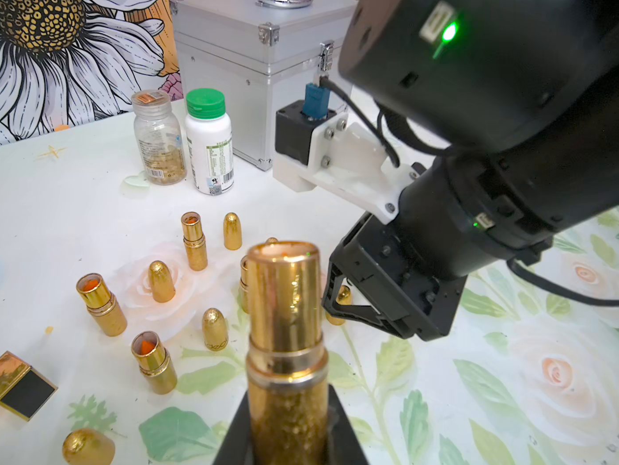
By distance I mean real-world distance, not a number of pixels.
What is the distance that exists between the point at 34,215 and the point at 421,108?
0.407 metres

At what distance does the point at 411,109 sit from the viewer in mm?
97

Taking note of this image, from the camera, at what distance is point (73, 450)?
0.521 feet

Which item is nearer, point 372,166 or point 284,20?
point 372,166

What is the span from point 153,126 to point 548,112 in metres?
0.351

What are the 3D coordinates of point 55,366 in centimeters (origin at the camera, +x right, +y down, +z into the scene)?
(-19.7, 9.7, 21.8)

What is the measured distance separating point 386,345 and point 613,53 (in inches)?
9.13

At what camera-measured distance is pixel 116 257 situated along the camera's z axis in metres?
0.292

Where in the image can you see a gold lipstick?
(284, 301)

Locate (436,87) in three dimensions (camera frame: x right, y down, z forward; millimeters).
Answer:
(36, -39, 88)

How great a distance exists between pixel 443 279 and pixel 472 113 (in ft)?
0.322

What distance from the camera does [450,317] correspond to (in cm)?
16.2

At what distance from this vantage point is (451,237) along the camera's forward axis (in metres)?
0.144

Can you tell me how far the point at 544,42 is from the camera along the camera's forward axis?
0.081m

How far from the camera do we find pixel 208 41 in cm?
35.7

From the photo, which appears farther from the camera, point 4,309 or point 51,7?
point 51,7

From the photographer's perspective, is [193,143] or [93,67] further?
[93,67]

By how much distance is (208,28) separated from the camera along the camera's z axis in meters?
0.347
